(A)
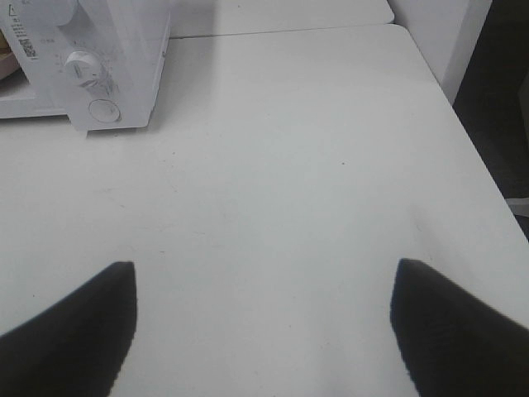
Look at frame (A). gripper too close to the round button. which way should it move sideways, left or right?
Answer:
right
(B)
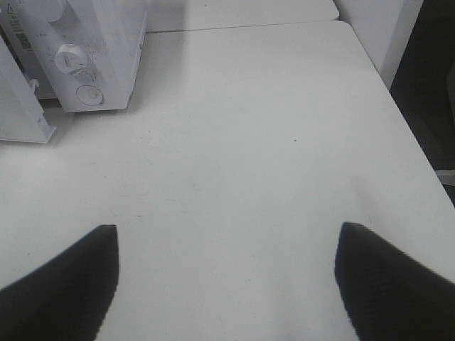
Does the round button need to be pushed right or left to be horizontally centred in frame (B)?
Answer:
right
